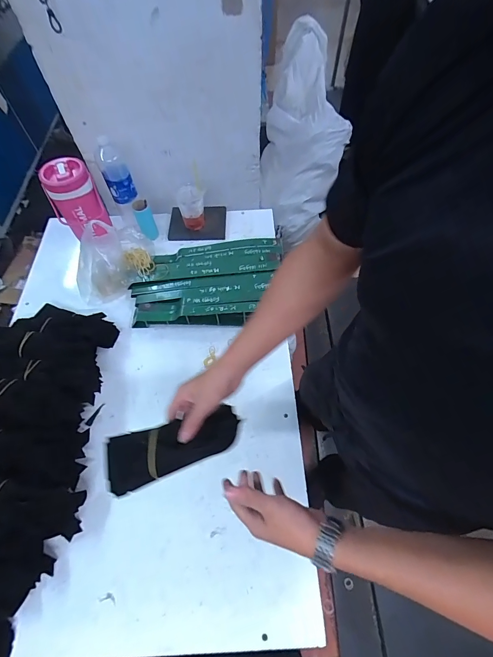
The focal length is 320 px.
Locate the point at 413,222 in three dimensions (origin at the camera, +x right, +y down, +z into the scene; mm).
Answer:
(118, -75, 228)

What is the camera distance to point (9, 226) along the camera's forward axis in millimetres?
2110

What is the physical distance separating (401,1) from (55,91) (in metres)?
1.421

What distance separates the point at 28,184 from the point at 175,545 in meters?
2.464

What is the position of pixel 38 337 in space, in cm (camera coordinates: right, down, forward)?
(-52.9, 2.2, 82.0)

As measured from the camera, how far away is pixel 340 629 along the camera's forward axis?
1.099 m

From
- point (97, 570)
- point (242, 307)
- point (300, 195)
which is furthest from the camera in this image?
point (300, 195)

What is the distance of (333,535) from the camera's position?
0.374m

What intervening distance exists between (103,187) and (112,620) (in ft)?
4.039

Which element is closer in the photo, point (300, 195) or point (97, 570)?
point (97, 570)

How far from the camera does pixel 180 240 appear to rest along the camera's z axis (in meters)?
1.144

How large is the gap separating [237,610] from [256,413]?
1.286 ft

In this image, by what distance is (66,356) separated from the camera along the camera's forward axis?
0.804m

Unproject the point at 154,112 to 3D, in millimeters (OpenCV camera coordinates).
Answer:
(-317, -748, 1116)

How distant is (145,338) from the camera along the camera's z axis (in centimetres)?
96.1

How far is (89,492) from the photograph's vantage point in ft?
2.420

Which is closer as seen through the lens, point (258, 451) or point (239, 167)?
point (258, 451)

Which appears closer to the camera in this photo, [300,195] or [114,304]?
[114,304]

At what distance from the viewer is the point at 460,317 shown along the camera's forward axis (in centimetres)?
21.7

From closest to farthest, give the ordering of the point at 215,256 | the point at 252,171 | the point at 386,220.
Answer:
the point at 386,220, the point at 215,256, the point at 252,171

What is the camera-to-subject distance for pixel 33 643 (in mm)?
604

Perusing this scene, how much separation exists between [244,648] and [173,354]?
0.652 metres

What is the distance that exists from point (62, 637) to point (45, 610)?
0.060m
